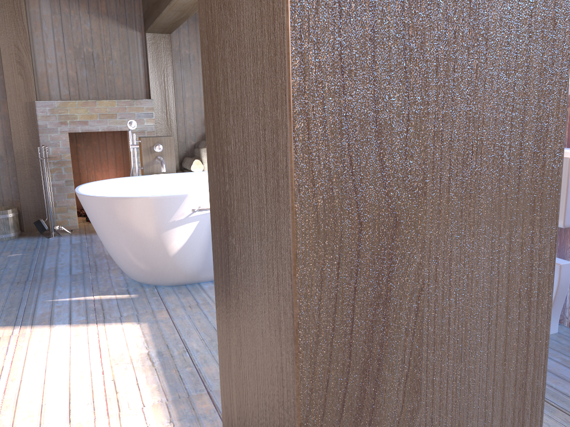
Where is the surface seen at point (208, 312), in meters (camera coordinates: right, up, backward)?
(-0.44, -0.57, -2.93)

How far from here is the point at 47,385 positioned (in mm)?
2172

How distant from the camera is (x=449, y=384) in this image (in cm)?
43

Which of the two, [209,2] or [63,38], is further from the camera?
[63,38]

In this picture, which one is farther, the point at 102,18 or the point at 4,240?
the point at 102,18

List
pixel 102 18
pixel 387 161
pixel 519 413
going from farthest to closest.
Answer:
pixel 102 18 → pixel 519 413 → pixel 387 161

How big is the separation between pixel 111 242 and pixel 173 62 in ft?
9.69

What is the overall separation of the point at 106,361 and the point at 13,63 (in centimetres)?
375

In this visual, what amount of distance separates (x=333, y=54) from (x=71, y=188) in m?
5.31

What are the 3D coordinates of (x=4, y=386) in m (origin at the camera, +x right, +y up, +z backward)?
(-1.20, -0.74, -2.18)

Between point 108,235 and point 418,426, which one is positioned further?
point 108,235

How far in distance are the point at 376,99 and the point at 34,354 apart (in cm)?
258

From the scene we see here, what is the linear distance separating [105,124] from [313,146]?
17.2 ft

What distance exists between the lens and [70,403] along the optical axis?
2032 millimetres

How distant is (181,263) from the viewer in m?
3.26

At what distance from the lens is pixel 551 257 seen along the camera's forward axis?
0.45 meters

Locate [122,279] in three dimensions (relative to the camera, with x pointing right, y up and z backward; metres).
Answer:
(-1.14, -0.47, -3.56)

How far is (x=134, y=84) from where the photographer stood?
5429mm

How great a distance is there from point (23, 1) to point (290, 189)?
5.51m

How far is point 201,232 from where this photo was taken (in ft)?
10.5

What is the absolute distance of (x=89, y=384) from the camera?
7.12 ft

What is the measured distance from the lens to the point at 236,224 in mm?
491

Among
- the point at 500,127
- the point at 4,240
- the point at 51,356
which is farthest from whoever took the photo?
the point at 4,240
